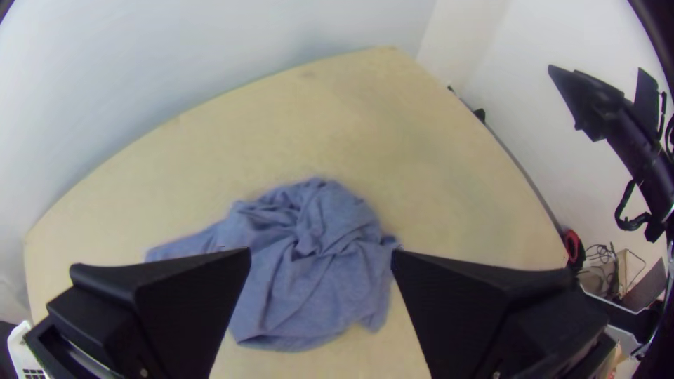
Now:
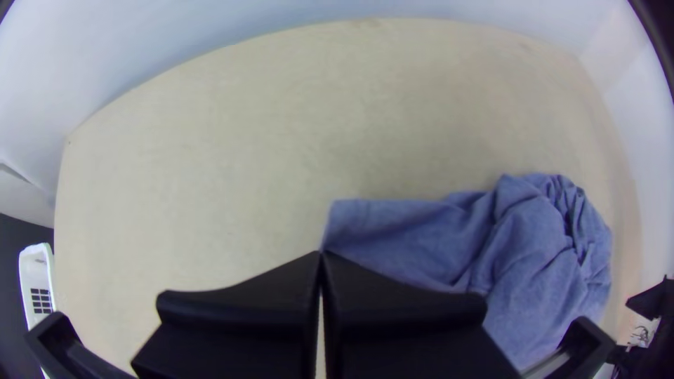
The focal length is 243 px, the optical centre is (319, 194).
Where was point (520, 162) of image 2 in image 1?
[272, 185]
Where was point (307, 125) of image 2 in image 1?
[139, 208]
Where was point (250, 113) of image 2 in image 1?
[115, 208]
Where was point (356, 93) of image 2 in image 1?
[161, 181]
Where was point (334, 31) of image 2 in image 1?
[154, 138]
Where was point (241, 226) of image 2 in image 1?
hidden
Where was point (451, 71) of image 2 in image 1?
[221, 139]
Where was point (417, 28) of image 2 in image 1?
[205, 112]
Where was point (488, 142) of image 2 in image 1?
[241, 182]
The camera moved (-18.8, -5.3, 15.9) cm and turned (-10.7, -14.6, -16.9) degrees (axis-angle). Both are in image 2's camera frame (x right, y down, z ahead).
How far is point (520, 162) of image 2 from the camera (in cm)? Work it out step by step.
In image 1: (272, 185)
Lens distortion: too large to triangulate
Depth ≈ 20.1 cm
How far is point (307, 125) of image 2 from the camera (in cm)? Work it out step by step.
In image 1: (139, 208)
Lens distortion: too large to triangulate
Depth ≈ 22.8 cm
